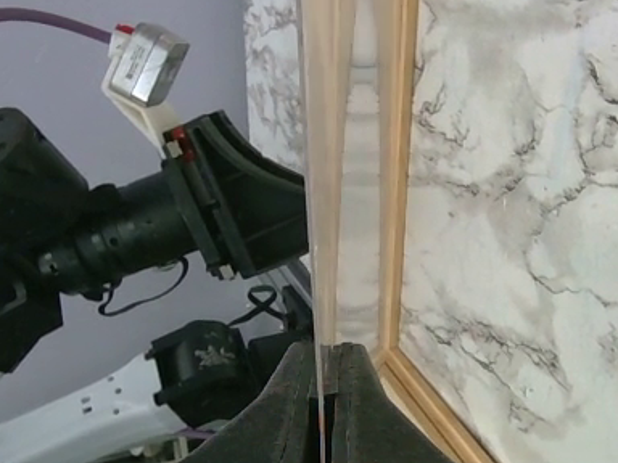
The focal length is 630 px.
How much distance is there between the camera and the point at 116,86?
0.37m

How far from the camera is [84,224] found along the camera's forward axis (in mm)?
408

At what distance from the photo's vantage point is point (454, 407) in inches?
14.80

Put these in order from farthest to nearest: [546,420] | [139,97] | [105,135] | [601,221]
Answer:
1. [105,135]
2. [139,97]
3. [546,420]
4. [601,221]

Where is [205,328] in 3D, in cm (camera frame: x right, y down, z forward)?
(-9.3, 8.8, 57.4)

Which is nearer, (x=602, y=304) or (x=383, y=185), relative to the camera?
(x=602, y=304)

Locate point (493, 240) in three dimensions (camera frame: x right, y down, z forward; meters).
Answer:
(0.093, 0.005, 0.314)

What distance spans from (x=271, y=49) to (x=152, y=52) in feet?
0.91

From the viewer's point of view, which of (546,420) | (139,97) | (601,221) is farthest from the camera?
(139,97)

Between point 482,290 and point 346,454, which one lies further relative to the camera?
point 482,290

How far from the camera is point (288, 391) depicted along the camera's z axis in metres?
0.11

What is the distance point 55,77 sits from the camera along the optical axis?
2.338 feet

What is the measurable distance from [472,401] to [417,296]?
78mm

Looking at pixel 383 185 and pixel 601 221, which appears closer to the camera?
pixel 601 221

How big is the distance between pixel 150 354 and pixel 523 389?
35.9cm

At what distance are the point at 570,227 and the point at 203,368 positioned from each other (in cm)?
36.7

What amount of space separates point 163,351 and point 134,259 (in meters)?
0.17

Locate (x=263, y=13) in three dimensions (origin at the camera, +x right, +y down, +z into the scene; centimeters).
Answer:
(-4.3, -21.0, 63.0)

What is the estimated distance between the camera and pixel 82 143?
74.7 cm

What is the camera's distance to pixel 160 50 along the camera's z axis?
363 millimetres

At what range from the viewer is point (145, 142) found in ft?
2.53

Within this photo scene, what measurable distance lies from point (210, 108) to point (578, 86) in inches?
23.09

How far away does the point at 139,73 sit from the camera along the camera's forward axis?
365 mm
